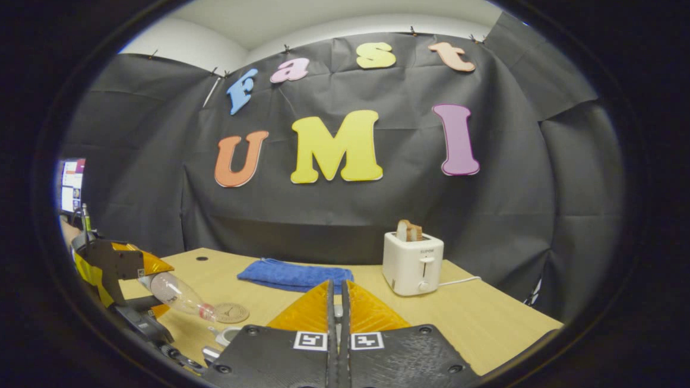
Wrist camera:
Prompt: what is distance between the coaster @ (231,312) and the point at (401,129)
Tell me briefly.
Response: Approximately 81.5cm.

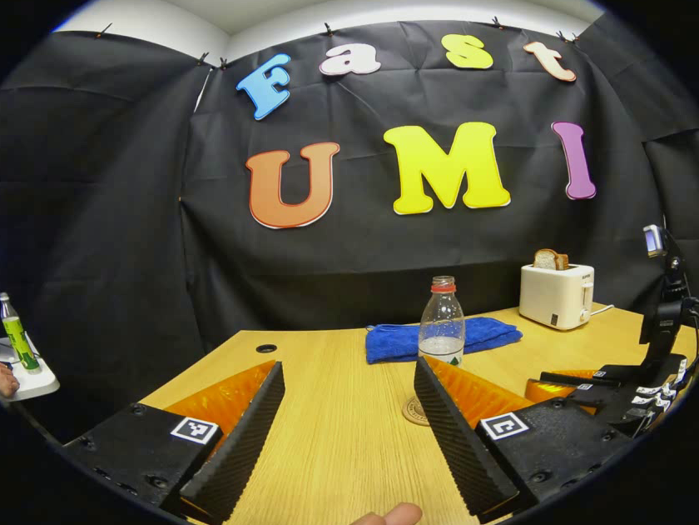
Prompt: what is distance between the point at (167,235) and the bottle @ (442,324)
Tell me briefly.
Response: Approximately 79.7cm.

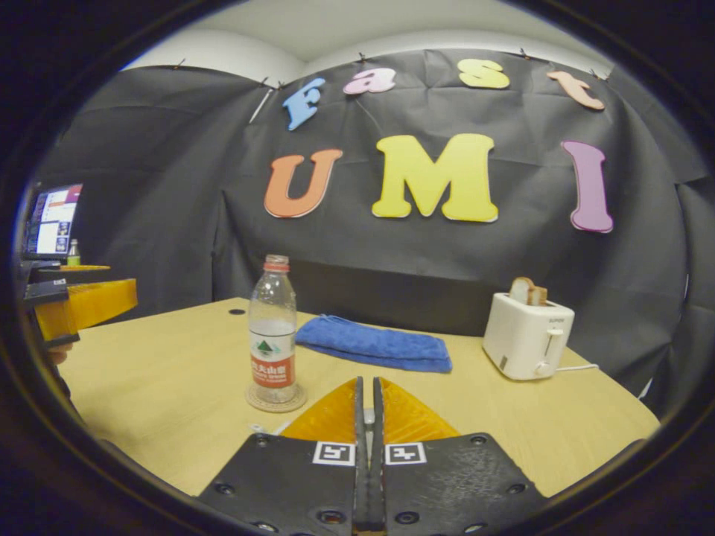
Prompt: what is distance between the point at (281,208) and the whole bottle @ (272,335)
Tell me briefly.
Response: Approximately 69.0cm.

